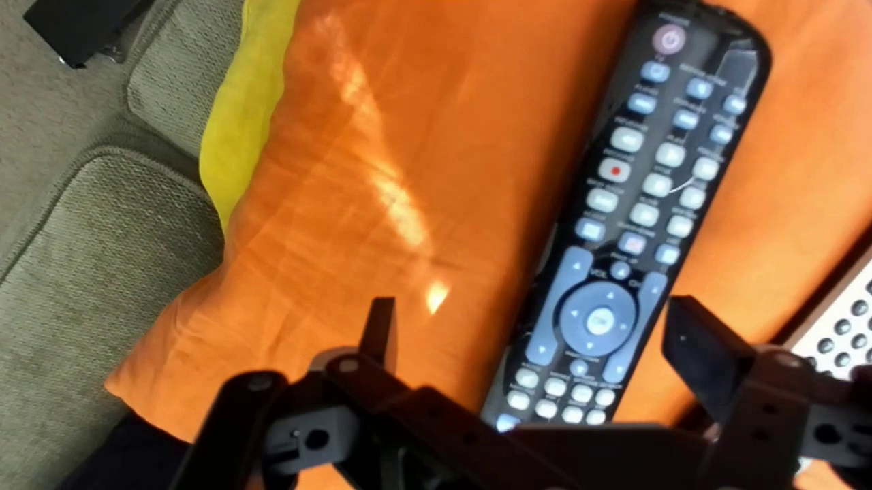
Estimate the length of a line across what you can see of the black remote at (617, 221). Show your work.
Actual size ≈ 4.3 cm
Opposite edges: (568, 202), (689, 249)
Apparent size = sqrt((689 - 568)^2 + (249 - 202)^2) = 130 px
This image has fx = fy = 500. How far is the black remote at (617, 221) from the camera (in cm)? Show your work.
Depth = focal length * actual size / apparent size = 500 * 4.3 / 130 = 16.5 cm
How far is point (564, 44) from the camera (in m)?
0.161
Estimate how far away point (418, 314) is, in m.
0.190
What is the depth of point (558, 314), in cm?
16.5
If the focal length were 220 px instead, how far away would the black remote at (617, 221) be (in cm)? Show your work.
Depth = focal length * actual size / apparent size = 220 * 4.3 / 130 = 7.3 cm
